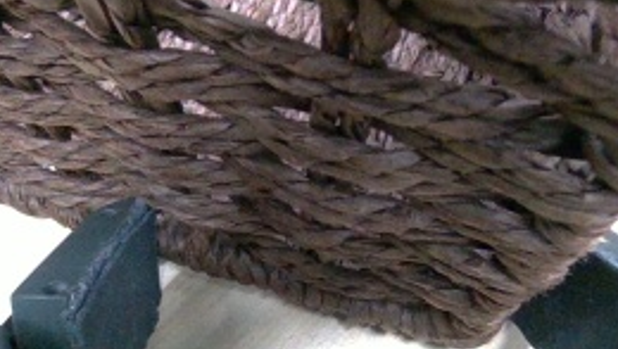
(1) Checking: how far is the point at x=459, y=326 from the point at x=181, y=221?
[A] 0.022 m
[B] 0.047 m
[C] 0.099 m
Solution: [B] 0.047 m
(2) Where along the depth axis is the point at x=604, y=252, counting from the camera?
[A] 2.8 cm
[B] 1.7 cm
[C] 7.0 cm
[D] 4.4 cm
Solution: [C] 7.0 cm
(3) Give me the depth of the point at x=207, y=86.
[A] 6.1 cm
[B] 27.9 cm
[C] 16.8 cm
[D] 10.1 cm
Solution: [A] 6.1 cm
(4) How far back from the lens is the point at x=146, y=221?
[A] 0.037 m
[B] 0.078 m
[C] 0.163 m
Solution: [B] 0.078 m
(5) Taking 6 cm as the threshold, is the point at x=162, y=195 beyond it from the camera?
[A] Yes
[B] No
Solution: [A] Yes
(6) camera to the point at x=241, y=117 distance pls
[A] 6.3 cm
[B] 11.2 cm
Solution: [A] 6.3 cm
